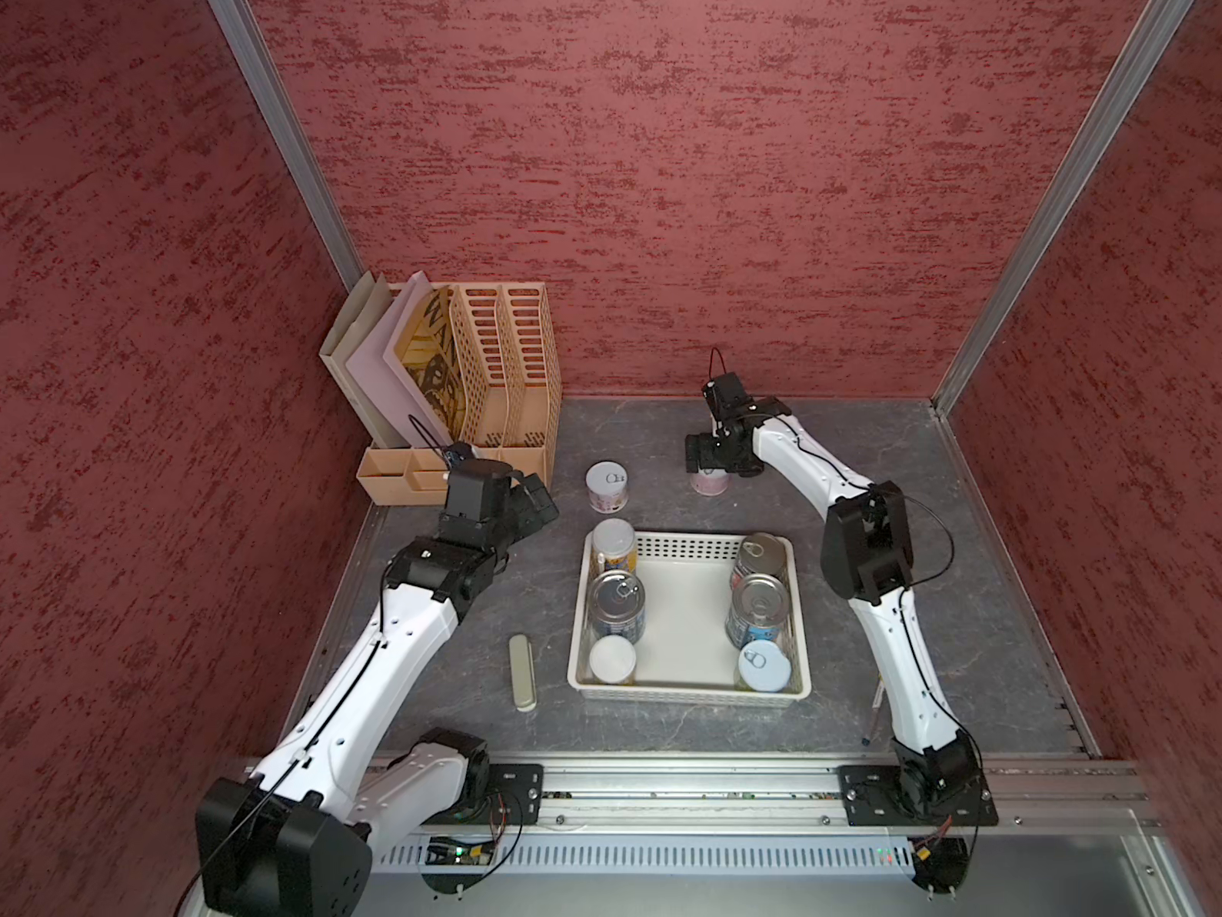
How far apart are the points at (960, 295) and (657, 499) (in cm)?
70.1
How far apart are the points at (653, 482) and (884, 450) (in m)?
0.483
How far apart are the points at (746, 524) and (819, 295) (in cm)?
45.9
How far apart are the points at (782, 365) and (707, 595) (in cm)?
53.2
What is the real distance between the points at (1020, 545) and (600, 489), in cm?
77.9
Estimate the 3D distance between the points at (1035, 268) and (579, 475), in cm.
90.7
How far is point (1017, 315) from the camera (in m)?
1.034
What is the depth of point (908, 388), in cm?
124.8
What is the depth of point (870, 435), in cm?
117.8
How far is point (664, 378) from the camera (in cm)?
123.2
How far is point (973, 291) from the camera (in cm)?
106.0
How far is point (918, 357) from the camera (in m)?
1.183
